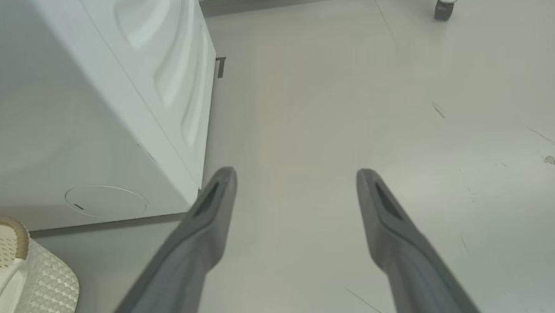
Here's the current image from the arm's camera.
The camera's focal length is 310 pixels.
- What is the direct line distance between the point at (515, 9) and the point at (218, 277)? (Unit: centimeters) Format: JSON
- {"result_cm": 96.3}
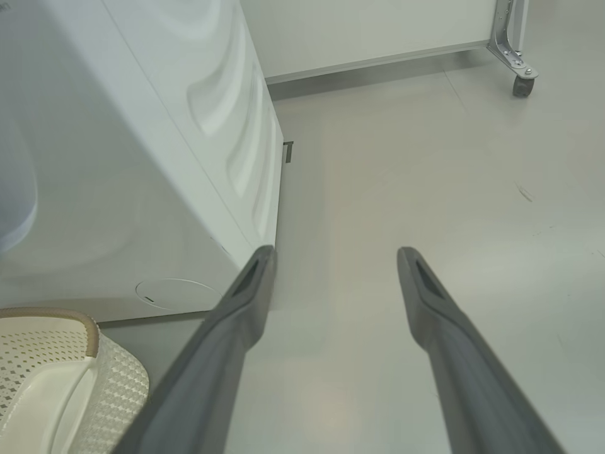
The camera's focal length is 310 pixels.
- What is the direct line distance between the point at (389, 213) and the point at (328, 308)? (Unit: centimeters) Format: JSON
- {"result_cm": 21.6}
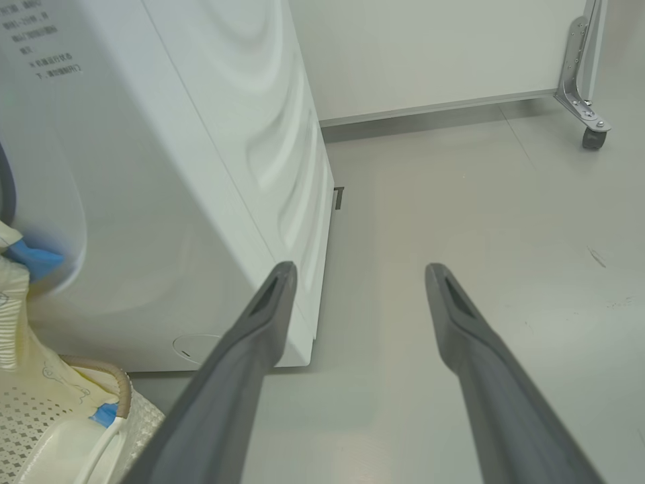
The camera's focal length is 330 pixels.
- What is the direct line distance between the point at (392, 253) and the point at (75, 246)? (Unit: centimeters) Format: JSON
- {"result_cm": 46.7}
